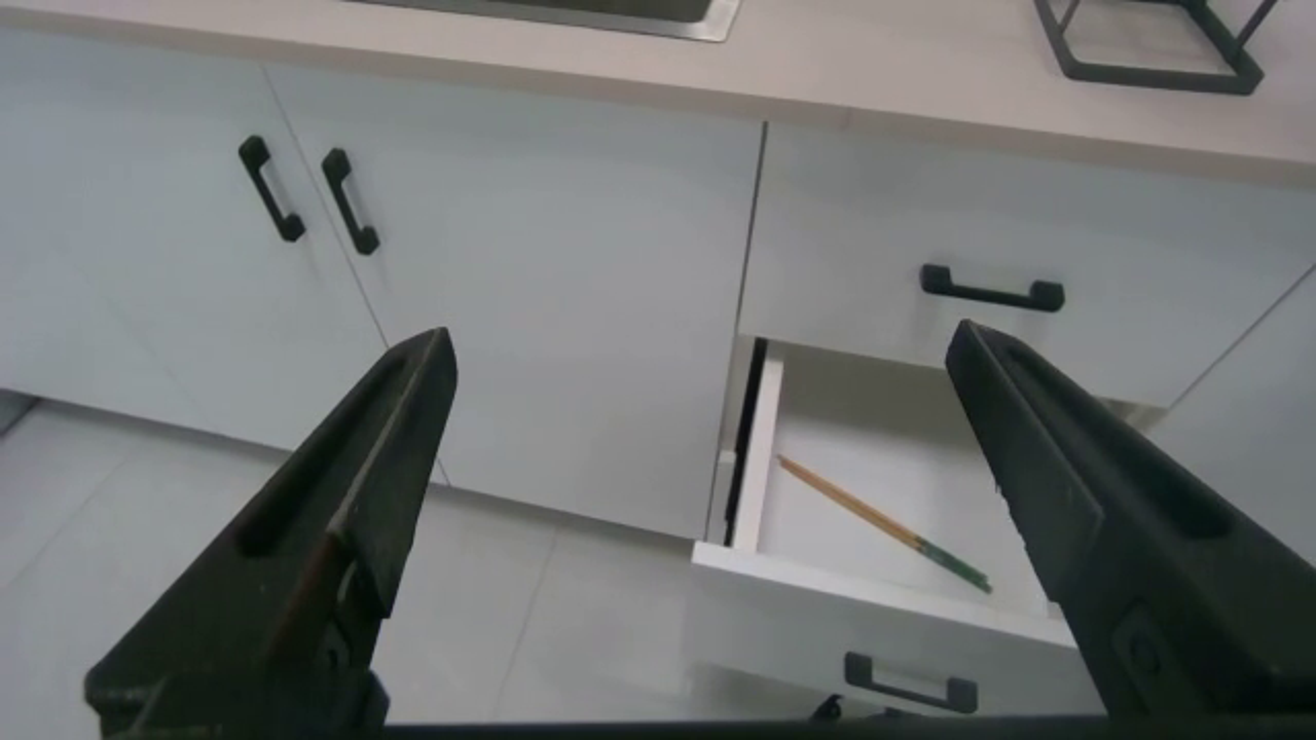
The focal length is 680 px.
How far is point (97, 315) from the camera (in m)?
0.85
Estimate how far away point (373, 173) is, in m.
0.56
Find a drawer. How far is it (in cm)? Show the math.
Pixel: (1177, 253)
Edge pixels: (756, 235), (1271, 304)
Size in pixels = sqrt((1271 - 756)**2 + (304 - 235)**2) = 520 px
Physical size ~ 36.7 cm
Depth = focal length * physical size / size in pixels = 680 * 36.7 / 520 = 48.0 cm
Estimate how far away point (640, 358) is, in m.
0.67
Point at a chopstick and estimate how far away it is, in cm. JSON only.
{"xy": [819, 484], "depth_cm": 72.1}
